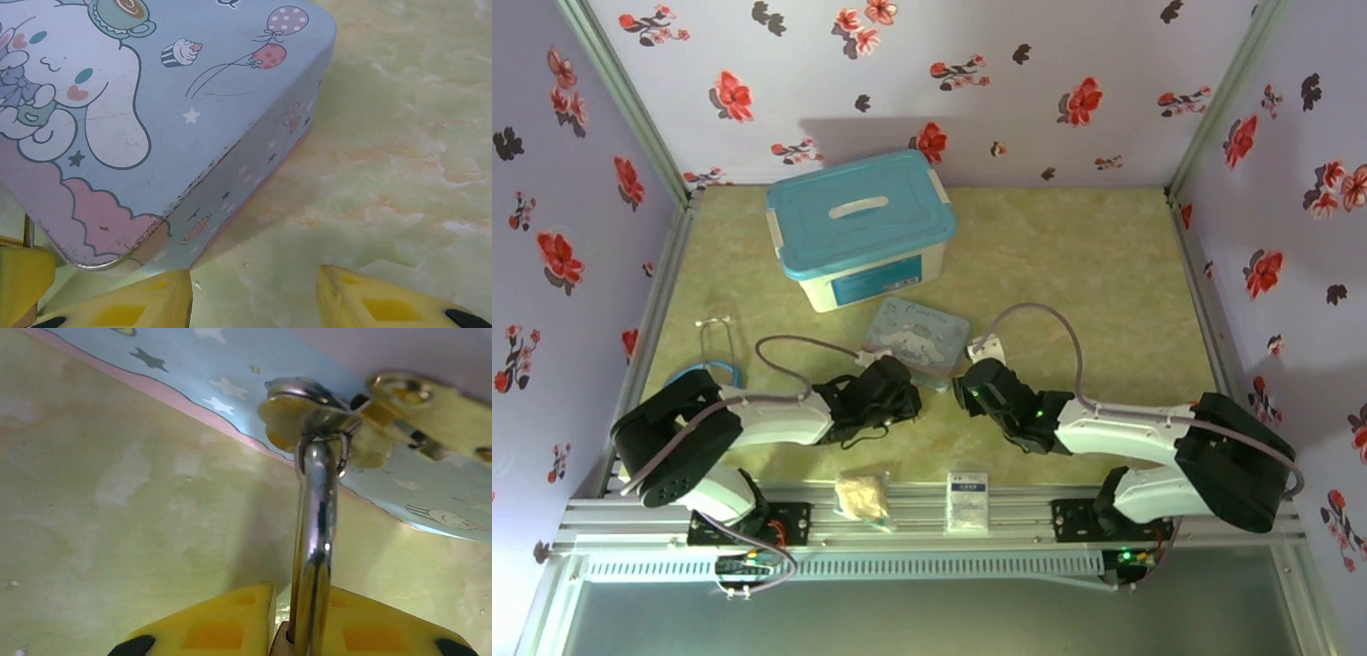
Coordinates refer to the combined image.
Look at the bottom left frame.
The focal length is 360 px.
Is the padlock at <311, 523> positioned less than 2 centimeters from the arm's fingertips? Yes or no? no
